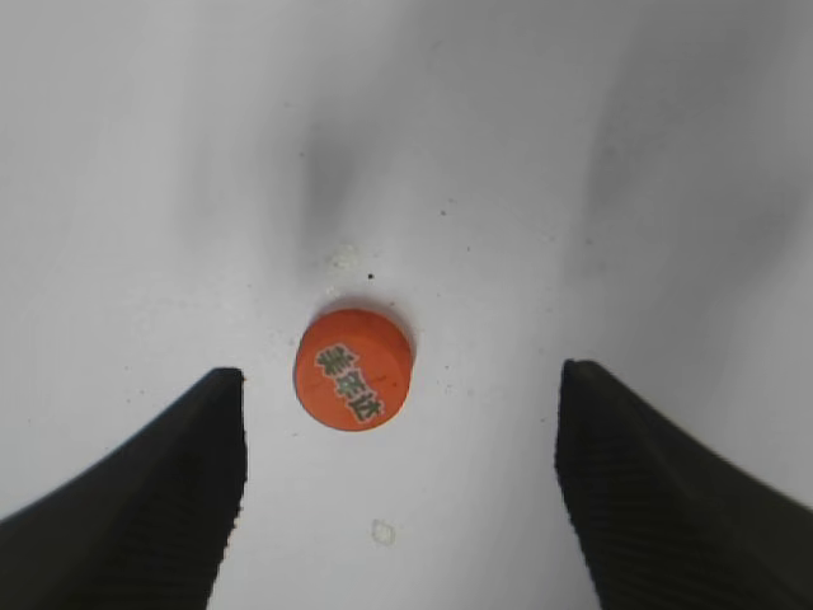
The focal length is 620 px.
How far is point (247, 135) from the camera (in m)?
0.133
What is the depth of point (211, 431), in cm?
10.0
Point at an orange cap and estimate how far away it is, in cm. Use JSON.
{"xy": [353, 359], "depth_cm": 14.1}
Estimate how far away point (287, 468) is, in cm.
16.7
